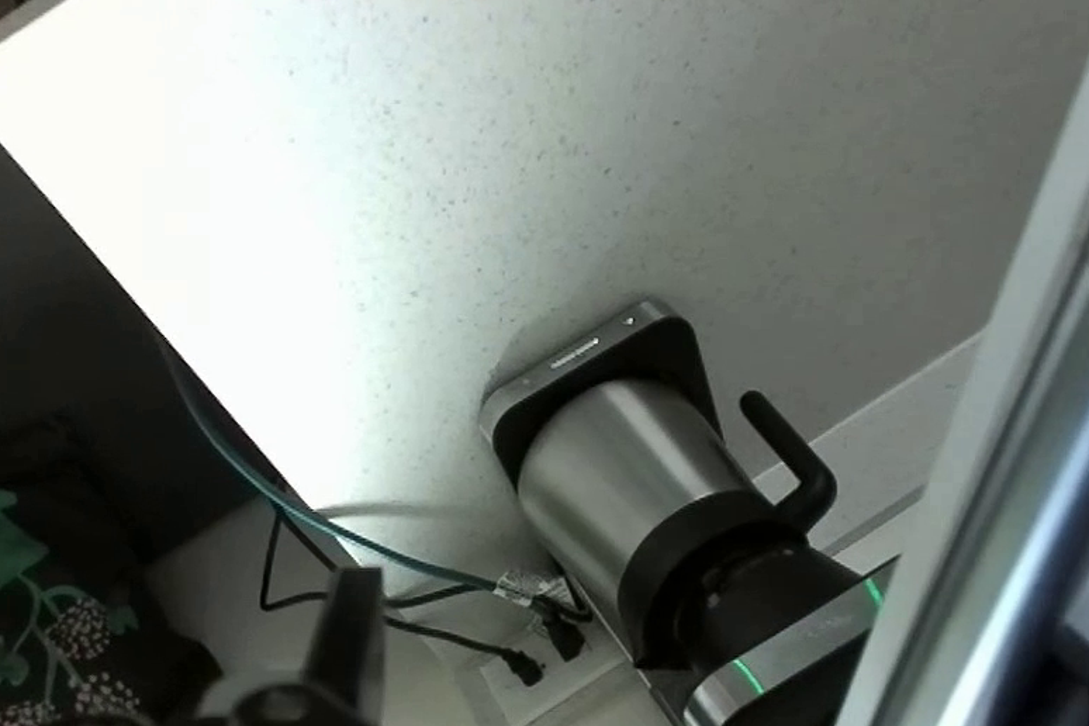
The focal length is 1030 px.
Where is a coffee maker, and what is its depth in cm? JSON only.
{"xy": [735, 611], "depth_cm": 61.0}
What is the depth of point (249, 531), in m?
1.20
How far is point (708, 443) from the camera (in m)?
0.73
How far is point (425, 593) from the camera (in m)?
0.85
